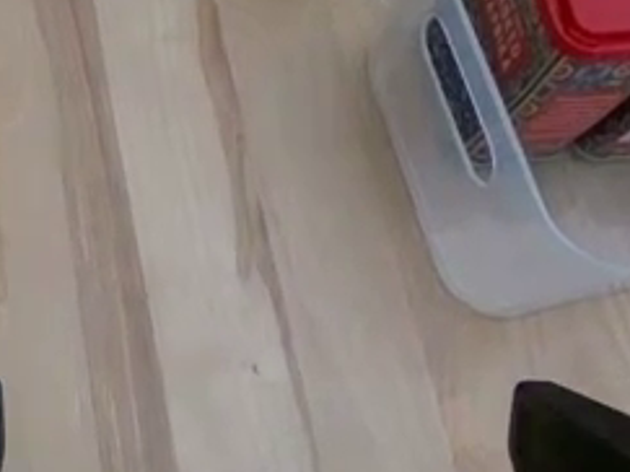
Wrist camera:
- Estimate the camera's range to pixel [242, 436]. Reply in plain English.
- Pixel [242, 436] sits about 279 millimetres away.
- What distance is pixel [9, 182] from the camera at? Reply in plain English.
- About 287 millimetres from the camera.
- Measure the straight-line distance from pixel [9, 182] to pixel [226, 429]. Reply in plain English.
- Approximately 115 millimetres.
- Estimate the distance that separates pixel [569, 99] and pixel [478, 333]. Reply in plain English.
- About 86 millimetres apart.
